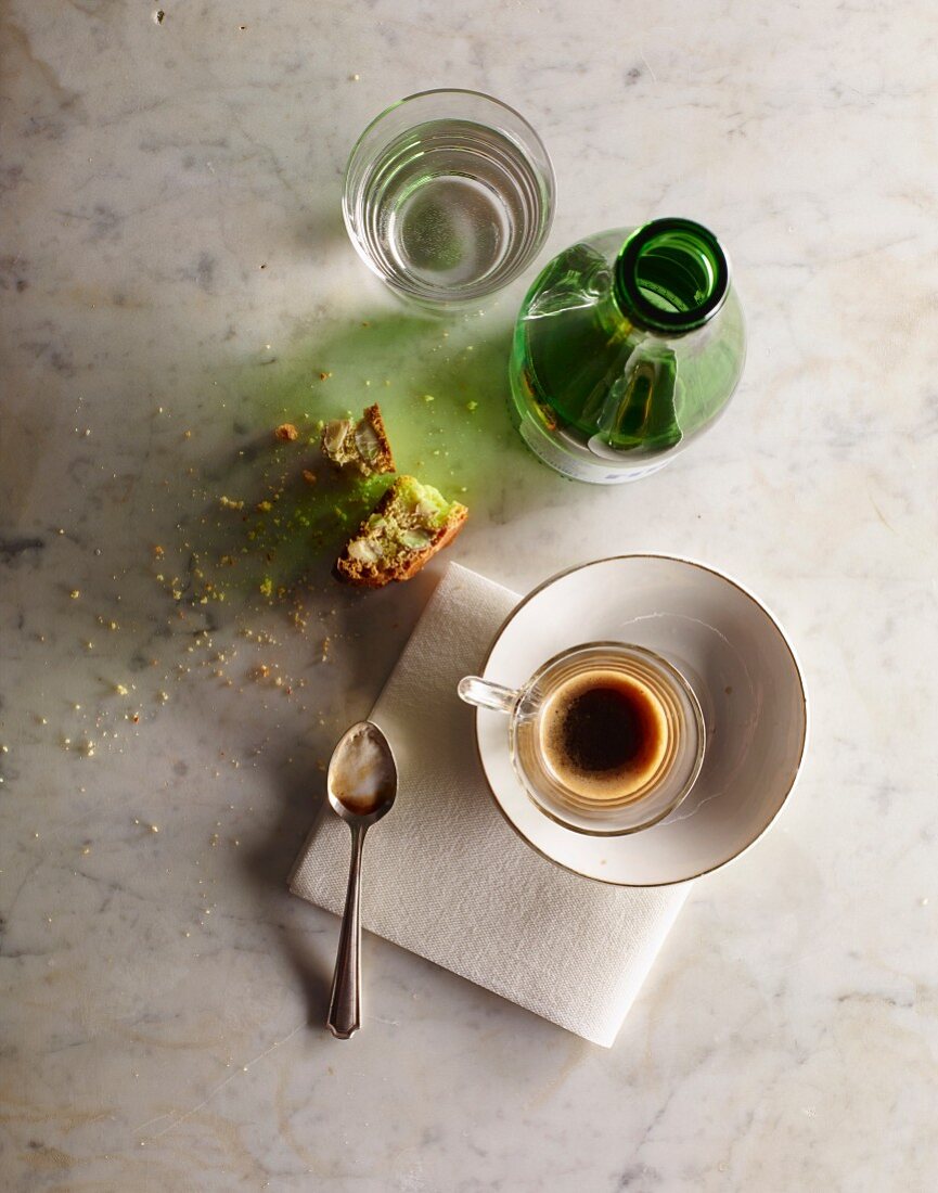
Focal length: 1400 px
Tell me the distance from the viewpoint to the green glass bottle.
About 0.450 m.
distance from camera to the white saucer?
About 0.506 m.
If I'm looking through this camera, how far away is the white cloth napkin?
About 0.537 m.
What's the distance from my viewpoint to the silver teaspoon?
About 0.535 m.
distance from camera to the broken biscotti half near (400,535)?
About 0.527 m.
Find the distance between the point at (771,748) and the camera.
About 0.496 m.
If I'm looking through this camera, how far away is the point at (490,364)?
About 0.548 m.
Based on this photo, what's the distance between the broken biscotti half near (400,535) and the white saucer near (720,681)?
About 0.130 m.
